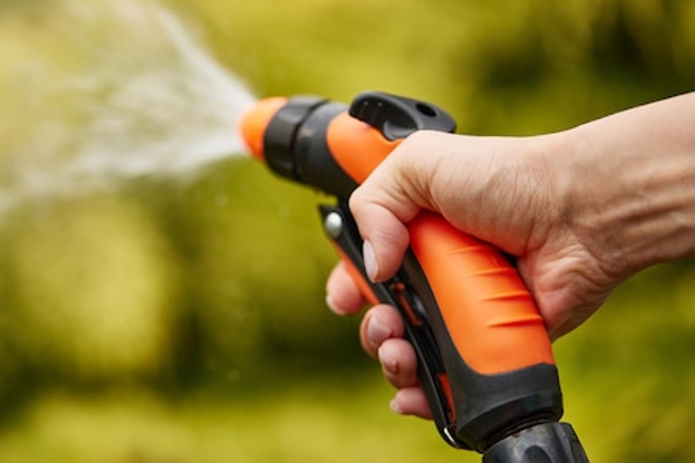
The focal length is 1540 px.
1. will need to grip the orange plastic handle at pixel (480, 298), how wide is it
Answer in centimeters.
3.2 cm.
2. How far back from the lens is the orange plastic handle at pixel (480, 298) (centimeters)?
56.3 cm.
